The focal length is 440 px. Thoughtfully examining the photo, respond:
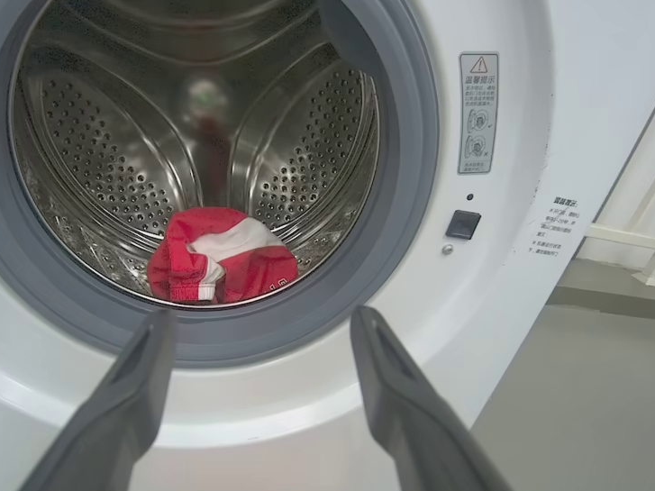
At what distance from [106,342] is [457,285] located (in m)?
0.28

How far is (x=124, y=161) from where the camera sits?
21.42 inches

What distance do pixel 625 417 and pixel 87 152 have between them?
1111 mm

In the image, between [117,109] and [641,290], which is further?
[641,290]

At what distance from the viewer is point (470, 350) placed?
384mm

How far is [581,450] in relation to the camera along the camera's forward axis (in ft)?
2.73

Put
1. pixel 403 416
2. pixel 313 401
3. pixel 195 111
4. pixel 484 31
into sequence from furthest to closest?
pixel 195 111, pixel 313 401, pixel 484 31, pixel 403 416

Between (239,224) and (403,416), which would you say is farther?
(239,224)

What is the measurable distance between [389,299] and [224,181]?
1.151ft

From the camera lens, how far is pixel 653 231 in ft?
4.76

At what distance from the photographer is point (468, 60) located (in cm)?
28.5

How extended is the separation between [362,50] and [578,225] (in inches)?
8.03

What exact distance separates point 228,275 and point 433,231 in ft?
0.63

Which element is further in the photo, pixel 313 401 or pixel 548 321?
pixel 548 321

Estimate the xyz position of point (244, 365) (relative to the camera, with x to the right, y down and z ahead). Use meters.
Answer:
(-0.070, 0.102, 0.366)

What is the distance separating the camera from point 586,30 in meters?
0.28

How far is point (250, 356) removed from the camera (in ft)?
1.18

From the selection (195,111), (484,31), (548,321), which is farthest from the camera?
(548,321)

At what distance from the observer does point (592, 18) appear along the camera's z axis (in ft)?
0.90

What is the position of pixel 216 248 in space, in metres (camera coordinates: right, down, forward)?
(-0.105, 0.003, 0.410)

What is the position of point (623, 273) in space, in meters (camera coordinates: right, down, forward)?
(0.922, 0.089, 1.497)

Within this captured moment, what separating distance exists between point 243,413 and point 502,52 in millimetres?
341

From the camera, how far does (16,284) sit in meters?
0.28
